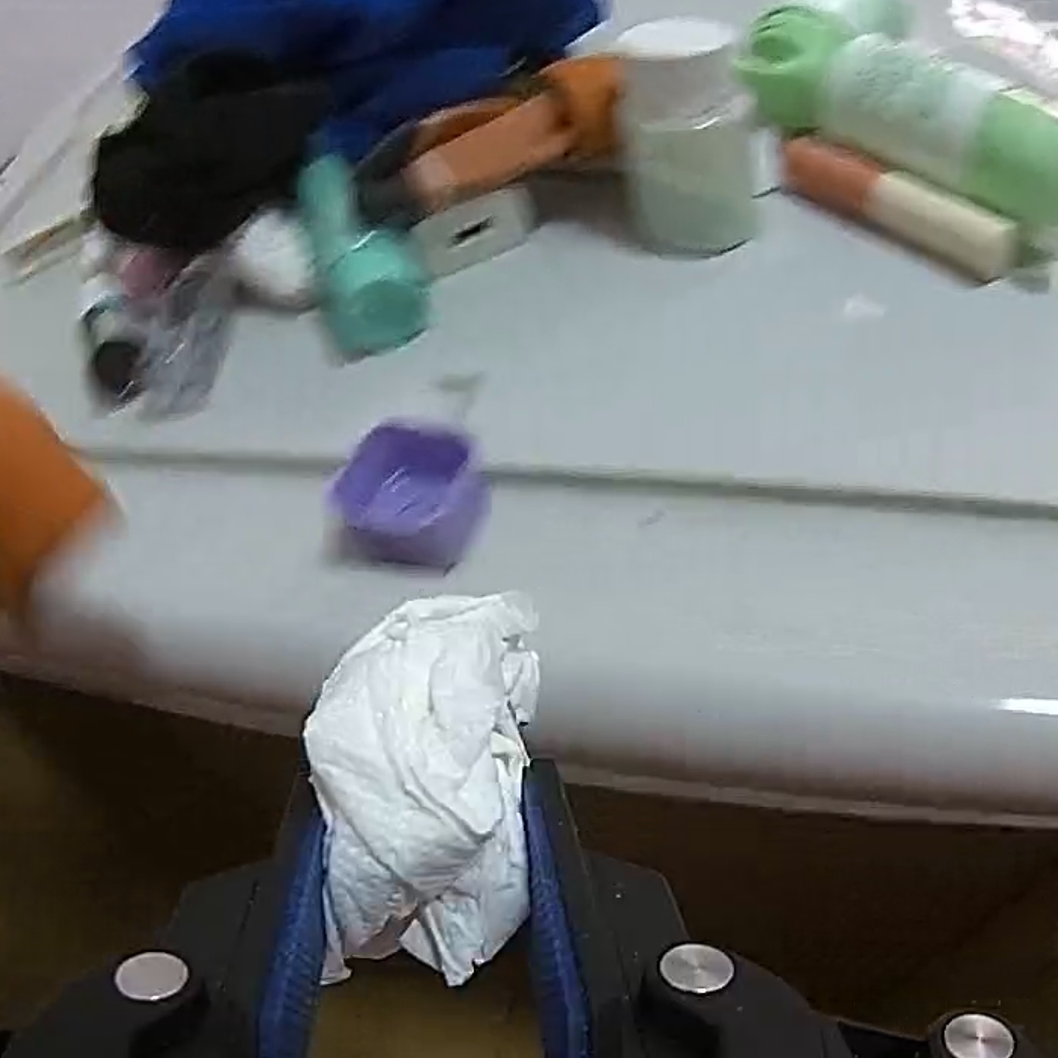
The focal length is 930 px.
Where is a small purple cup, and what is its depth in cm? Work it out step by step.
Pixel: (406, 494)
Opposite edges: (334, 481), (489, 504)
Apparent size = sqrt((489 - 334)^2 + (504 - 481)^2) = 157 px
Real size ≈ 4.0 cm
Depth = focal length * real size / apparent size = 930 * 4.0 / 157 = 23.7 cm
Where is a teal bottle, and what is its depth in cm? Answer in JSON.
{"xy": [368, 267], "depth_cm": 27.0}
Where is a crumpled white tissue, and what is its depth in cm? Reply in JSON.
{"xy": [429, 766], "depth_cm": 11.4}
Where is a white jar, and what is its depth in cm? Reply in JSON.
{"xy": [686, 146], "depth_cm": 25.1}
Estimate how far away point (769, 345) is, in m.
0.25
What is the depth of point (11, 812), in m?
0.33
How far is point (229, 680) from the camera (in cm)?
24.0
